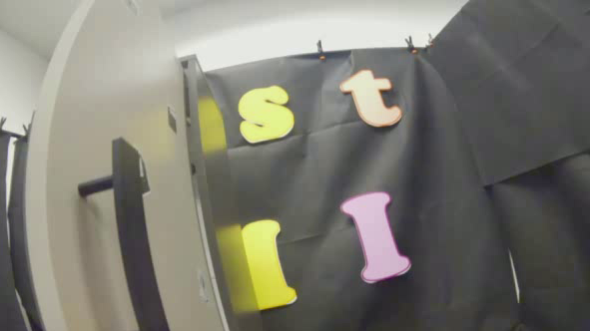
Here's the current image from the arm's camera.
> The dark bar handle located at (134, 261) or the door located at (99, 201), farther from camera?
door
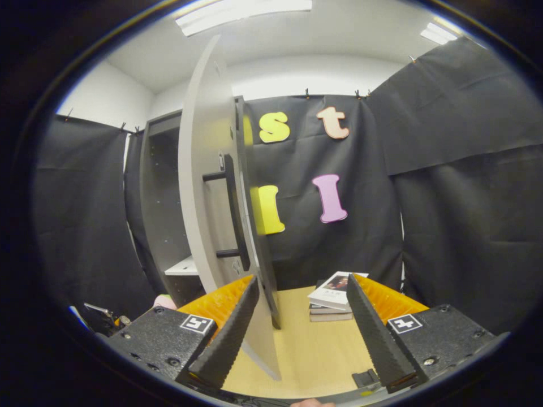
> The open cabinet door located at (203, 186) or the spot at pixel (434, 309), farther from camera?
open cabinet door located at (203, 186)
